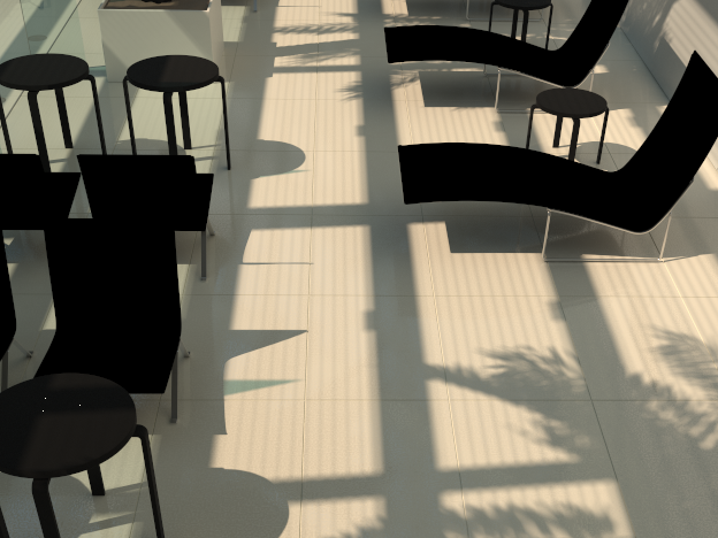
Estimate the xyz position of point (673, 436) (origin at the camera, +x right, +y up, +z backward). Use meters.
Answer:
(1.73, -0.91, -5.44)

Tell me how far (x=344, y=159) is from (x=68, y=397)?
14.8ft

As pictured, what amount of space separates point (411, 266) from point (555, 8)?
613cm

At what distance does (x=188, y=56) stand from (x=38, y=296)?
2.49 metres

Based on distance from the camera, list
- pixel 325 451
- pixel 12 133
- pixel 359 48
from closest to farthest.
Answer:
pixel 325 451 < pixel 12 133 < pixel 359 48

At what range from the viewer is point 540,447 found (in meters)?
5.33

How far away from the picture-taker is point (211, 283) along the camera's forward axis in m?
6.77

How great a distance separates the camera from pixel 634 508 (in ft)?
16.2

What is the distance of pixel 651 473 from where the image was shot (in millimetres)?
5163

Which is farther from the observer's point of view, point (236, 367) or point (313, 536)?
point (236, 367)

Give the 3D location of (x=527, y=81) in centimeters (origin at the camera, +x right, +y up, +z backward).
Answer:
(162, 176, -1010)

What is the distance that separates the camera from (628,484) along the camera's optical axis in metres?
5.08

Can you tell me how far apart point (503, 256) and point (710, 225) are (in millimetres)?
1671

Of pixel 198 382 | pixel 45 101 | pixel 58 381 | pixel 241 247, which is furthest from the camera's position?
pixel 45 101

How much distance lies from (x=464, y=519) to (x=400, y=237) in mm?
2912

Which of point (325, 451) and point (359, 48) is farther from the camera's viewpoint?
point (359, 48)

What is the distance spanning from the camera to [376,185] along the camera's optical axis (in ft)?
26.5

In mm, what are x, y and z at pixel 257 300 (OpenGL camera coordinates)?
(-660, -208, -6589)

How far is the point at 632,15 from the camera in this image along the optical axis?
11.3 meters

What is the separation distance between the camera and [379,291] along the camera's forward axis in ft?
22.0

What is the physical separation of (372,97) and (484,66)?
48.4 inches

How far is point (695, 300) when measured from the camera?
667cm

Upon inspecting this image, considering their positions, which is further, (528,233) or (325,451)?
(528,233)
